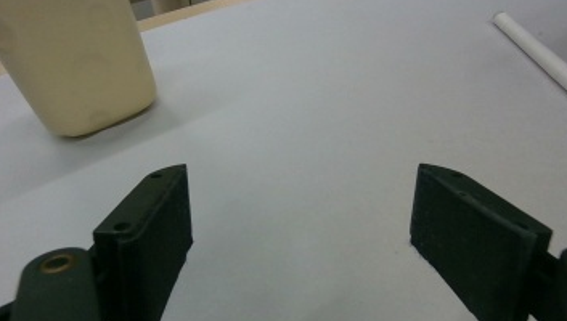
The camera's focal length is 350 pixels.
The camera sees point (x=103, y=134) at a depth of 25 cm.
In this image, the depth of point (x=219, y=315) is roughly 15 cm.
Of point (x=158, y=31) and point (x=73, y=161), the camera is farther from point (x=158, y=31).
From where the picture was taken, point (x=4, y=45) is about 19 cm away.
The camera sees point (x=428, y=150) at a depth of 23 cm.
